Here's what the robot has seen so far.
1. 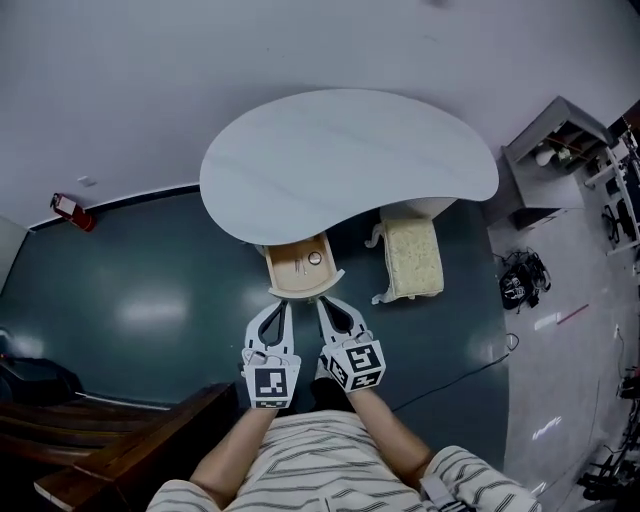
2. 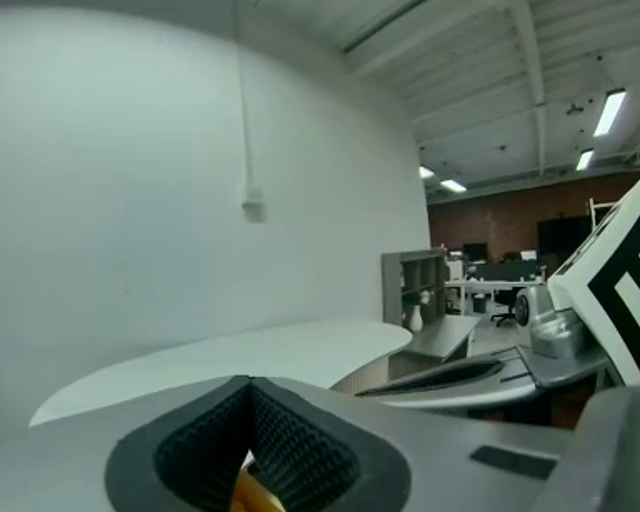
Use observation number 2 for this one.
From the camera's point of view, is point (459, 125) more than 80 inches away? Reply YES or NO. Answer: YES
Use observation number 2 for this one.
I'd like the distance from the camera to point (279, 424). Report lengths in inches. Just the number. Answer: 3.4
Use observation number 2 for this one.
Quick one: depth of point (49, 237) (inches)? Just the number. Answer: 18.7
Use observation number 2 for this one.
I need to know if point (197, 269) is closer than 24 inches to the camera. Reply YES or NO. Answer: NO
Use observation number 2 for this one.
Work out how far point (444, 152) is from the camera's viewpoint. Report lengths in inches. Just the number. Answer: 155.2
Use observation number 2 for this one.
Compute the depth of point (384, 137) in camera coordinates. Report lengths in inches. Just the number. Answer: 76.5
